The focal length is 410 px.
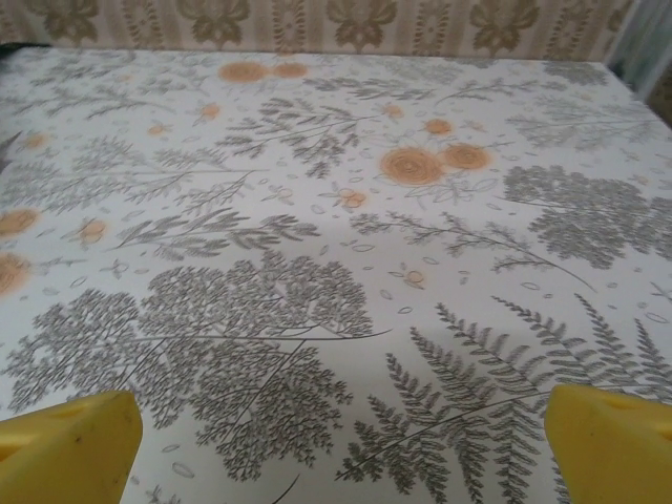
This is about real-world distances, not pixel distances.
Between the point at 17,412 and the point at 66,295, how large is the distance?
0.181 ft

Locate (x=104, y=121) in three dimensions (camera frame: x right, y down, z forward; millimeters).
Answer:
(-169, -94, 293)

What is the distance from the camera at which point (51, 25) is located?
1.294 ft

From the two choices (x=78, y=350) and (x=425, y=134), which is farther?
(x=425, y=134)

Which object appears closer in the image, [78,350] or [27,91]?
[78,350]

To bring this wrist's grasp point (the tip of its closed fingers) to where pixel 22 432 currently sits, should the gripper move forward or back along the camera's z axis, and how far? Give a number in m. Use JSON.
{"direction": "back", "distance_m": 0.022}

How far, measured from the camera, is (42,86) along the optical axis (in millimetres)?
323

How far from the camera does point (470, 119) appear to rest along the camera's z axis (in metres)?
0.313

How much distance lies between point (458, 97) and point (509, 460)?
0.910 ft

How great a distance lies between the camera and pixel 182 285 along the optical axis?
0.656 feet

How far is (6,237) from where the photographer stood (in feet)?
0.708

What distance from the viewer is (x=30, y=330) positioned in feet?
0.592

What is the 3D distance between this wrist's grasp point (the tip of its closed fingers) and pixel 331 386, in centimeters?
7.8

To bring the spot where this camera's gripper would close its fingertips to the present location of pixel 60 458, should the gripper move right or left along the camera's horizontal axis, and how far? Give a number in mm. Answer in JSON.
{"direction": "left", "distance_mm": 48}

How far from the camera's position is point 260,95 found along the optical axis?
0.326 m

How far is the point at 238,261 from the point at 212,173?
0.077 metres

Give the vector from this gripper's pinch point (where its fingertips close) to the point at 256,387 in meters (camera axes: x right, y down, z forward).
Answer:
(-0.035, 0.020, 0.074)

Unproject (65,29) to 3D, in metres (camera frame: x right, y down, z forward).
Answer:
(-0.268, -0.217, 0.398)

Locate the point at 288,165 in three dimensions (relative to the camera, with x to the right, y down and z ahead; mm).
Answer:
(-33, -56, 266)

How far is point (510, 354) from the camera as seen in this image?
0.181 meters

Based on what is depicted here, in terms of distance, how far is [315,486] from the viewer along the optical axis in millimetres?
144

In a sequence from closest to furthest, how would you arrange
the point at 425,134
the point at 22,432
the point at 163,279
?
the point at 22,432
the point at 163,279
the point at 425,134

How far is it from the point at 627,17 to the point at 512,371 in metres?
0.423

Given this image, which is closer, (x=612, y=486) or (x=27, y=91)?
(x=612, y=486)

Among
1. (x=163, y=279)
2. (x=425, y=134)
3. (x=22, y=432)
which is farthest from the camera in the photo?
(x=425, y=134)

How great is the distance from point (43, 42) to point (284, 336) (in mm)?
428

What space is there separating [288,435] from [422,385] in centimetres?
5.8
